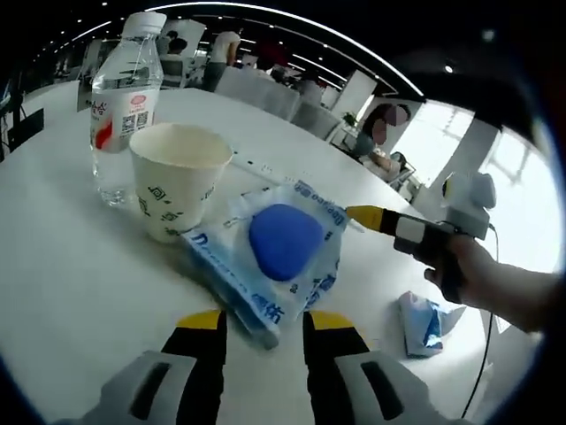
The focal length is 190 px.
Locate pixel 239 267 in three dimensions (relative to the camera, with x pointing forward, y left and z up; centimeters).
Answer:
(14.5, 2.8, -3.5)

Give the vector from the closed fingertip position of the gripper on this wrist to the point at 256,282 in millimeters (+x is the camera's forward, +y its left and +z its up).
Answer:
(18, 12, 5)

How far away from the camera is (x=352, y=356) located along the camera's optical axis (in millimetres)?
57

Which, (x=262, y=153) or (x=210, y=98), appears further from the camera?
(x=210, y=98)

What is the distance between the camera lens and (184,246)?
14.7 centimetres

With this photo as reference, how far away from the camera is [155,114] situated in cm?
31.0

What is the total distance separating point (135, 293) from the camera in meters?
0.104

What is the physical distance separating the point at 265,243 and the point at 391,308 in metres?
0.177

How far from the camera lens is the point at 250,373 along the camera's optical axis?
0.099m

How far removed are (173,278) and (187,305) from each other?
0.024 metres

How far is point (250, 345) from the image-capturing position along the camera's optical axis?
11.4cm

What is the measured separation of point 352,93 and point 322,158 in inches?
196.54

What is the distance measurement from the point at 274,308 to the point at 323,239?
0.099 m

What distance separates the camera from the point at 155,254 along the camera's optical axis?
5.18 inches

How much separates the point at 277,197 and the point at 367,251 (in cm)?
14.7

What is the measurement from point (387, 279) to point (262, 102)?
1028 millimetres

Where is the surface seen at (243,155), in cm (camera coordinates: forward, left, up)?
(29.4, 5.1, 11.3)

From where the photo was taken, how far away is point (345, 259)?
0.690 feet

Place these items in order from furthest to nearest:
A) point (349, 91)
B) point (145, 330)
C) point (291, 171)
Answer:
point (349, 91) > point (291, 171) > point (145, 330)

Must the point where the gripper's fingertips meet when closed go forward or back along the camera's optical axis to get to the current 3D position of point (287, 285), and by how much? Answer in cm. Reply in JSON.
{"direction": "forward", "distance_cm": 2.5}

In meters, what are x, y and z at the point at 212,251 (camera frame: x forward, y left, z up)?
(0.144, 0.049, -0.023)

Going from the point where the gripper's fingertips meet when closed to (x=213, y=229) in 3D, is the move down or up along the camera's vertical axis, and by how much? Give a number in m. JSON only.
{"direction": "up", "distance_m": 0.045}

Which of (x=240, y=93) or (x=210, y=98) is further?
(x=240, y=93)

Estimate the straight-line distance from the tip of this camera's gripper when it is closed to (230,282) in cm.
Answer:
3.2

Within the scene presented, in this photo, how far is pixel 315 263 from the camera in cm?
17.6

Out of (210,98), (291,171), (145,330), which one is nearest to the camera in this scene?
(145,330)

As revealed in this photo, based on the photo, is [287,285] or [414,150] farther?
[414,150]
